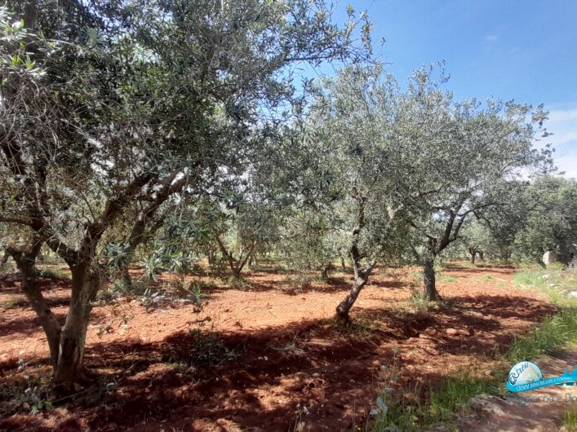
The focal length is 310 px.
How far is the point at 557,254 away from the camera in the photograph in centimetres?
2639

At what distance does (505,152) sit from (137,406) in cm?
1225

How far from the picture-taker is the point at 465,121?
1030cm

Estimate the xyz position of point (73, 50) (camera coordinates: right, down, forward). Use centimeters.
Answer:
(-277, -213, 384)

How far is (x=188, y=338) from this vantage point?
749 cm

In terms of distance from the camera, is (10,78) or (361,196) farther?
(361,196)

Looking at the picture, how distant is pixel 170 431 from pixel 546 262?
30854mm

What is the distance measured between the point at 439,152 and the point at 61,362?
32.4ft

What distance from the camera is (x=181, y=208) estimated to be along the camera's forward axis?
3526mm

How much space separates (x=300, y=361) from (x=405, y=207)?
459 centimetres

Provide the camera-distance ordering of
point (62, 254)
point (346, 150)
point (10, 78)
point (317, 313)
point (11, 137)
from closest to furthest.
1. point (10, 78)
2. point (11, 137)
3. point (62, 254)
4. point (346, 150)
5. point (317, 313)

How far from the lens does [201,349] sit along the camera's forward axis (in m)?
6.63

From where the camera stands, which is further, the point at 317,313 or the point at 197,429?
the point at 317,313

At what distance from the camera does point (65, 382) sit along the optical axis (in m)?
4.96

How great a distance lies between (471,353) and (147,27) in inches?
360

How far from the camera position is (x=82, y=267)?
512 centimetres

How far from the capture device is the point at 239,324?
28.7ft

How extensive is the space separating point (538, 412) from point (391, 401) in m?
1.90

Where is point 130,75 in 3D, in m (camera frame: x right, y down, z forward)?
(-2.13, -1.90, 4.07)

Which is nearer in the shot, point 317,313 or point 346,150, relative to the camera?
point 346,150

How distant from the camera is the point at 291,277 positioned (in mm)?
15564

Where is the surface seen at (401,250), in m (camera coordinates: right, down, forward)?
(3.01, 0.92, 8.42)

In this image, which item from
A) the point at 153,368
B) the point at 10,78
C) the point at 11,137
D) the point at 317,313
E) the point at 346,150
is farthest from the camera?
the point at 317,313
